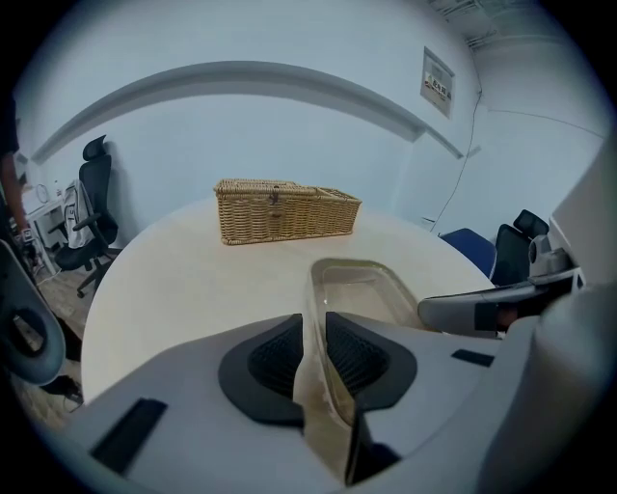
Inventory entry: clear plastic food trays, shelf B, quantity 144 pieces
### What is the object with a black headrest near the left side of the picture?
It is a black office chair.

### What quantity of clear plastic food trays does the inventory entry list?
The entry lists 144 pieces.

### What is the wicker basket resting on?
A pale round table.

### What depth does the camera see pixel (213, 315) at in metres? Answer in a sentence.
Pixel (213, 315) is at a depth of 0.132 m.

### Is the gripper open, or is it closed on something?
The gripper is closed on the edge of a clear plastic container.

